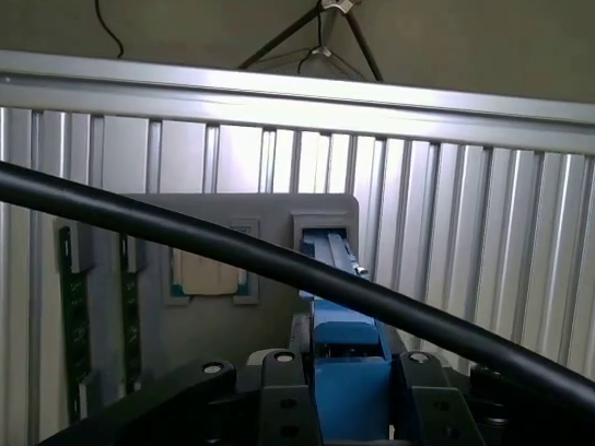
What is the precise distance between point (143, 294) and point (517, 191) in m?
0.281

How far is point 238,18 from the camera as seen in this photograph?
3.684ft

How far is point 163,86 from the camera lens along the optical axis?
29.4 centimetres

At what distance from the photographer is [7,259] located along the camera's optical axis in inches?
11.85

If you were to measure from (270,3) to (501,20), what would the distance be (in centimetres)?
64.3

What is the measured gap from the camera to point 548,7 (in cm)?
117.6

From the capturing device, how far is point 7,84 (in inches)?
11.40

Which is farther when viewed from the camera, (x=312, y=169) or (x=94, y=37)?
(x=94, y=37)

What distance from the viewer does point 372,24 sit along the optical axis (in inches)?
45.29

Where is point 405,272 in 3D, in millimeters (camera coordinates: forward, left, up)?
(315, -79, -37)

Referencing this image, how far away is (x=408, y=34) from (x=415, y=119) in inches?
38.69

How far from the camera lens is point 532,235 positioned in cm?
31.9

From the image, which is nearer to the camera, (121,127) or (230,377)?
(230,377)

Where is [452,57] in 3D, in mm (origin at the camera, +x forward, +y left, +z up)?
(1165, -427, 458)

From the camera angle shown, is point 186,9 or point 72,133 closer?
point 72,133

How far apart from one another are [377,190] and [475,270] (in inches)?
3.78

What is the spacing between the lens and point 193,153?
0.300 meters
